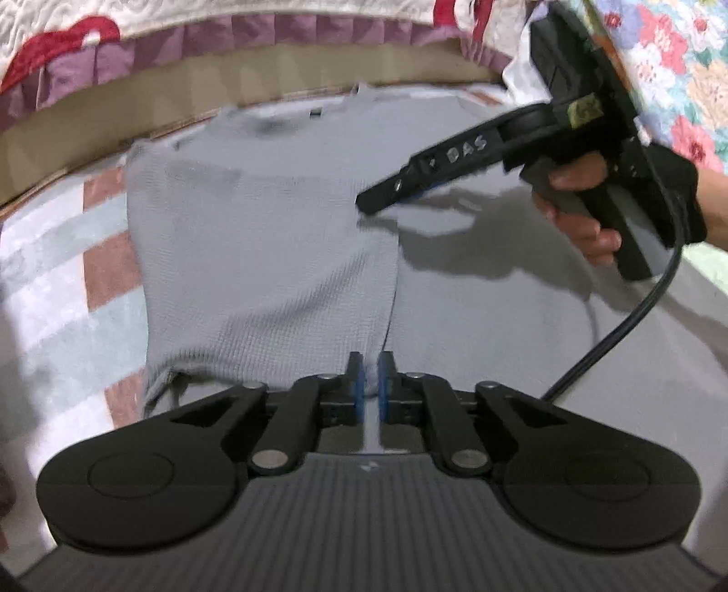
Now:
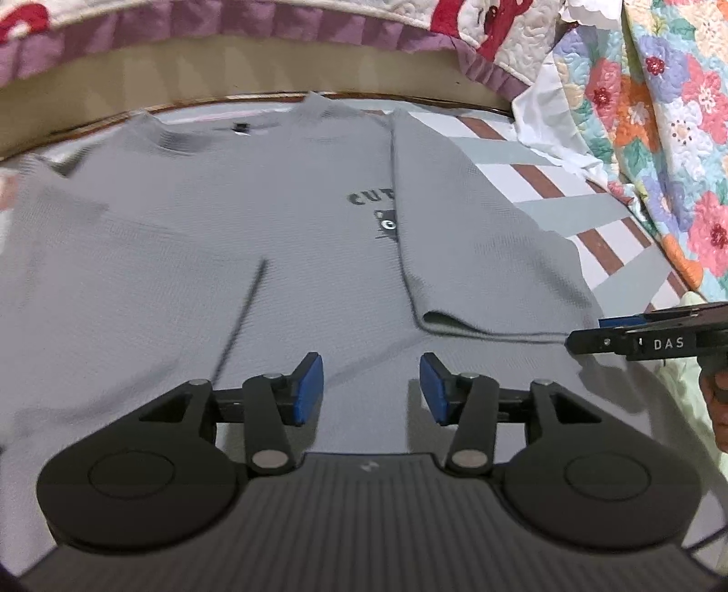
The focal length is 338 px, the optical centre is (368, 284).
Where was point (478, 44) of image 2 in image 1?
[472, 30]
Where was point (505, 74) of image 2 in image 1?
[492, 52]
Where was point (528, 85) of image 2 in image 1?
[511, 58]
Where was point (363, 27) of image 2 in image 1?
[383, 28]
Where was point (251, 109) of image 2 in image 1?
[313, 102]
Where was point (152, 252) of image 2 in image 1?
[301, 199]
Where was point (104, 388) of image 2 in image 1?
[314, 289]
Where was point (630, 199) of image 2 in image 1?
hidden
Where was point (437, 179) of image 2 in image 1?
hidden
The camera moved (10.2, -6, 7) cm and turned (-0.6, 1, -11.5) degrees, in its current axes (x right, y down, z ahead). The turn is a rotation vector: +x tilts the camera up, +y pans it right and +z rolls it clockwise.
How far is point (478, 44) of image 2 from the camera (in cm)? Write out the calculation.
In image 1: (472, 30)
Lens distortion: too large to triangulate
Depth: about 39.1 cm
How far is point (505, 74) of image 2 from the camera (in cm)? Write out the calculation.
In image 1: (492, 52)
Lens distortion: too large to triangulate
Depth: about 47.2 cm
